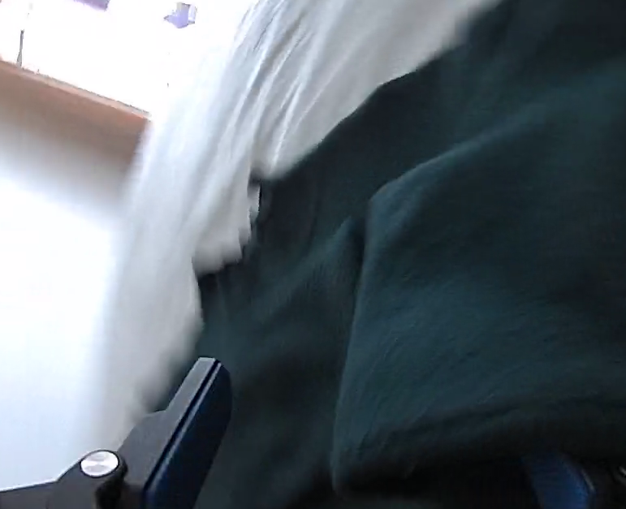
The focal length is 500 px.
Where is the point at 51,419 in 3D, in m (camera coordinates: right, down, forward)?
(-0.841, 0.525, 1.379)

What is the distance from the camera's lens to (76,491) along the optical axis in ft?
0.230

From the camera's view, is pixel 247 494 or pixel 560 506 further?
pixel 247 494

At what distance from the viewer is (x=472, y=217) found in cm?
12.2

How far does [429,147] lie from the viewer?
7.78 inches

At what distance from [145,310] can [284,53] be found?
354 millimetres

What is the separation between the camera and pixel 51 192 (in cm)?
198.5

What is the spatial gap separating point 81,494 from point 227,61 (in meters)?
0.792

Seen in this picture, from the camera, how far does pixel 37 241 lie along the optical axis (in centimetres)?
179.1

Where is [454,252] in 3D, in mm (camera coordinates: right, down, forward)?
(35, 0, 120)

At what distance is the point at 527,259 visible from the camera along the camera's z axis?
0.105 metres

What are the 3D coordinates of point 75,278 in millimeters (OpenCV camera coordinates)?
(-930, 98, 1804)

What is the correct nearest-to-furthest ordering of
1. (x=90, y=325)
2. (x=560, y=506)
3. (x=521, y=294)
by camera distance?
(x=560, y=506)
(x=521, y=294)
(x=90, y=325)

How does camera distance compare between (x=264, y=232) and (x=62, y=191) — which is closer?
(x=264, y=232)

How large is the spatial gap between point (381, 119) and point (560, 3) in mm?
105

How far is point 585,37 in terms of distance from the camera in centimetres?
13.9

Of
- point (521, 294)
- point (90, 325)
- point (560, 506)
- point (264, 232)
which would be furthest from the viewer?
point (90, 325)

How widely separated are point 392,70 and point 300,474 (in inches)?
8.83

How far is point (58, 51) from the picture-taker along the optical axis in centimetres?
222.0

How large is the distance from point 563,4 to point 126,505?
0.196 metres

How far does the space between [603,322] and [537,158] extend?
48 millimetres

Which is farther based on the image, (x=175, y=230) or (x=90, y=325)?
(x=90, y=325)

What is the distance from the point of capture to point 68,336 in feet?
5.329
